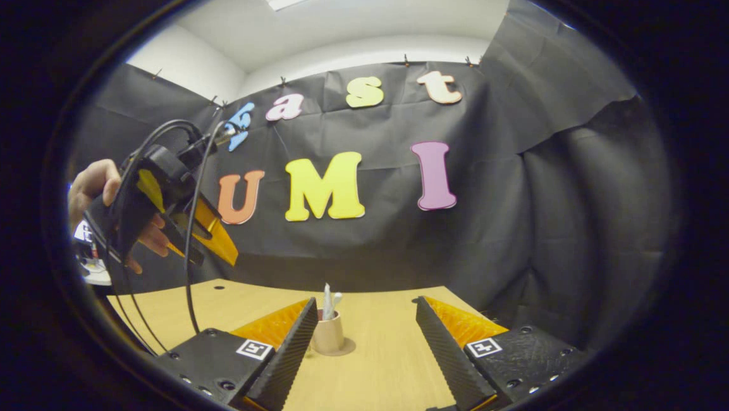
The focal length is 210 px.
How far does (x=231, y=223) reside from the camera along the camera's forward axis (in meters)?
0.901

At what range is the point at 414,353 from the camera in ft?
0.985

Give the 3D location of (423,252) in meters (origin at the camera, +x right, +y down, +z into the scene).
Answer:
(0.231, 0.208, 0.746)

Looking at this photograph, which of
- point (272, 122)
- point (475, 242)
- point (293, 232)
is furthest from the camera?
point (272, 122)

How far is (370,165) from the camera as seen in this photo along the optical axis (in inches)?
33.24

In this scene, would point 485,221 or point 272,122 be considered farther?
point 272,122

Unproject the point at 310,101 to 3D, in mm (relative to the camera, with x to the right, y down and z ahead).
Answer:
(-319, -698, 1029)

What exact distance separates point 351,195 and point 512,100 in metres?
0.949

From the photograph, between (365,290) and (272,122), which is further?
(272,122)

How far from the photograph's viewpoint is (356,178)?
844 millimetres

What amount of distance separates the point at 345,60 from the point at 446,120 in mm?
1358

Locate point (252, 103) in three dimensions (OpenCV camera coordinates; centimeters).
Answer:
(-81.6, -84.6, 113.5)

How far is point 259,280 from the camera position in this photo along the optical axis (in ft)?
2.674

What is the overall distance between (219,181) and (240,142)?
301 mm

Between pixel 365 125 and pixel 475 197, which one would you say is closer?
pixel 475 197

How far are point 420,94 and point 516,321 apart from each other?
4.512ft

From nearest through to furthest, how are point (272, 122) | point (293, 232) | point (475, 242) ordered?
point (475, 242) < point (293, 232) < point (272, 122)

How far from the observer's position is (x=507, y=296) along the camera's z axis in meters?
0.629

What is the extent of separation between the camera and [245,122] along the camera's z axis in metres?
1.092

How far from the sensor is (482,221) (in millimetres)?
710

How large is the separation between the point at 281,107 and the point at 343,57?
104.4 cm

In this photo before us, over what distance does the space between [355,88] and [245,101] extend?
88.4 cm

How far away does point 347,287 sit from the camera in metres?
0.778
